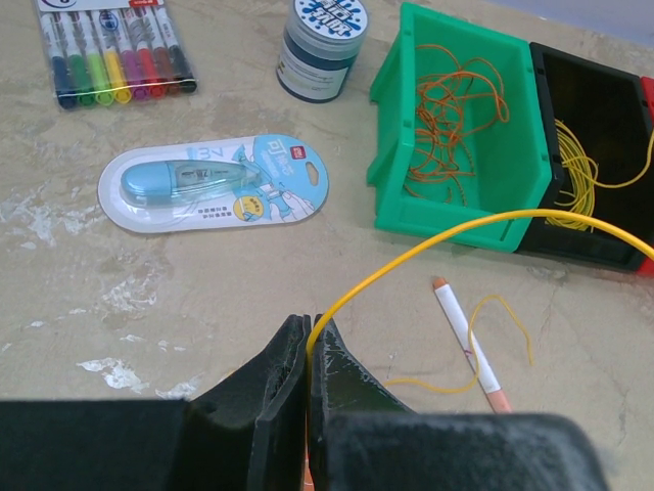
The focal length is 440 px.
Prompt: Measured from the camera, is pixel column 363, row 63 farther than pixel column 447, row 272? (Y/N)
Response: Y

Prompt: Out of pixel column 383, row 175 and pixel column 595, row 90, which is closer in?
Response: pixel column 383, row 175

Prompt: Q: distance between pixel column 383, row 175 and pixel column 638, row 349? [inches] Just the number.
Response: 11

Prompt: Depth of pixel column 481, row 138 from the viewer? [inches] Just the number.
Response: 16

